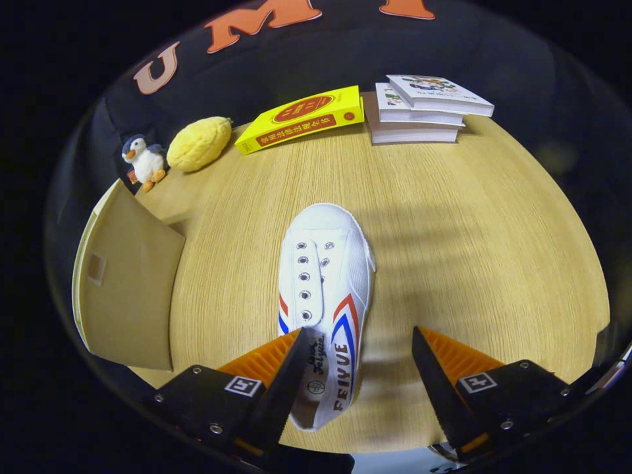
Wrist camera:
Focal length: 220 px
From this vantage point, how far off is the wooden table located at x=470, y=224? ~204 mm
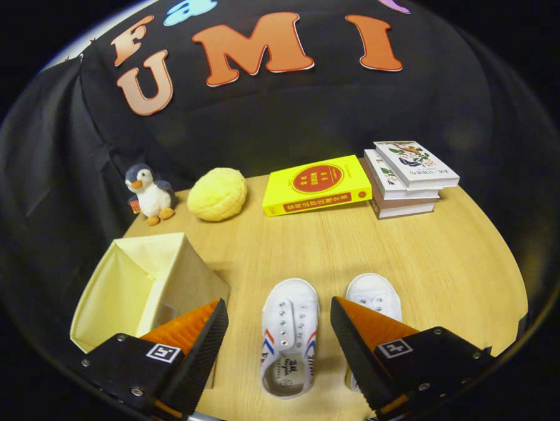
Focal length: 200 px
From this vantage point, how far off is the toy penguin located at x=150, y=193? ~587 mm
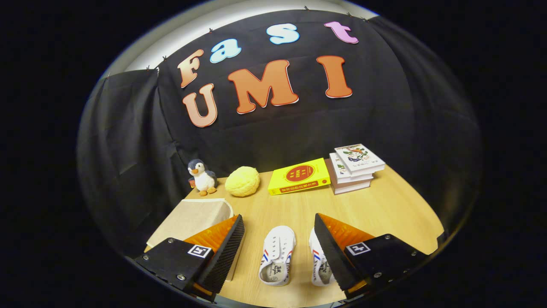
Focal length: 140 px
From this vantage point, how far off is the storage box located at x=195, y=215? ~299 mm
